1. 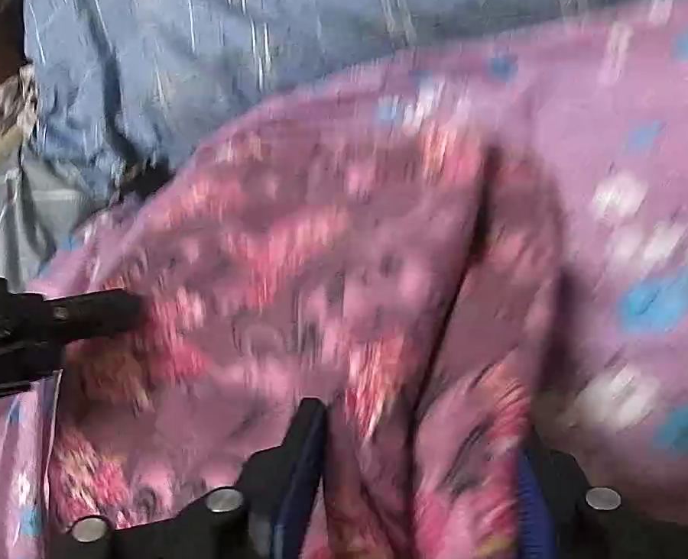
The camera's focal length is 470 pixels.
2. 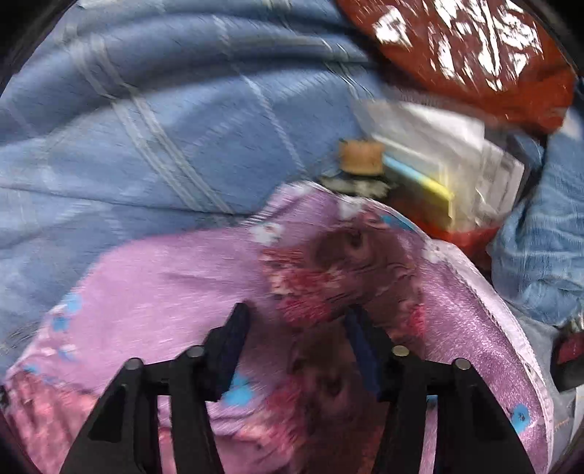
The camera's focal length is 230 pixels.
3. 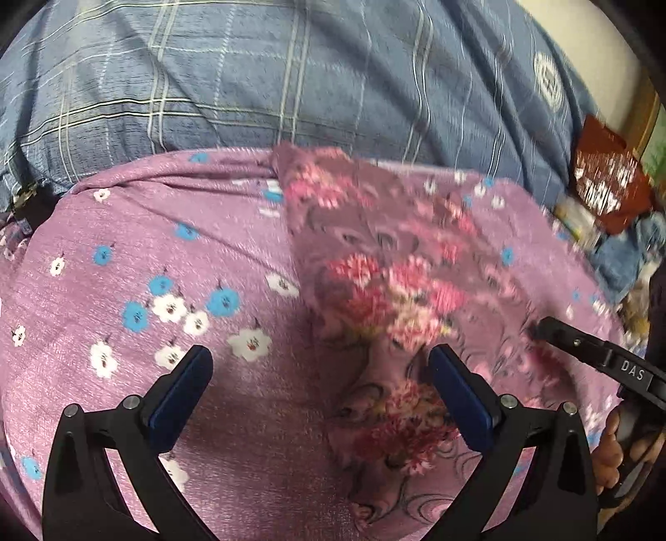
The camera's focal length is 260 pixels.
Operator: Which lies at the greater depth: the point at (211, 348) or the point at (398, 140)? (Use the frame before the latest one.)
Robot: The point at (398, 140).
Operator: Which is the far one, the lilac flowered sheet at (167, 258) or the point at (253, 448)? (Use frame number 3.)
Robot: The lilac flowered sheet at (167, 258).
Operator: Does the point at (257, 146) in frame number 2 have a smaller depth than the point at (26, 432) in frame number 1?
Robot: Yes.
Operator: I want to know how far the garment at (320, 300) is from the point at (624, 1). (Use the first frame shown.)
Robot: ~35.3 centimetres.
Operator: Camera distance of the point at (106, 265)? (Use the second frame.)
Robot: ~11.0 centimetres.
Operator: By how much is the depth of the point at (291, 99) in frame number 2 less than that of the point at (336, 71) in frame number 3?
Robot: 6.3 centimetres.
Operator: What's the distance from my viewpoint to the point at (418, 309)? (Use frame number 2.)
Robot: ~10.1 centimetres.
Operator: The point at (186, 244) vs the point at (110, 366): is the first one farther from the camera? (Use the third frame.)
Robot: Yes.
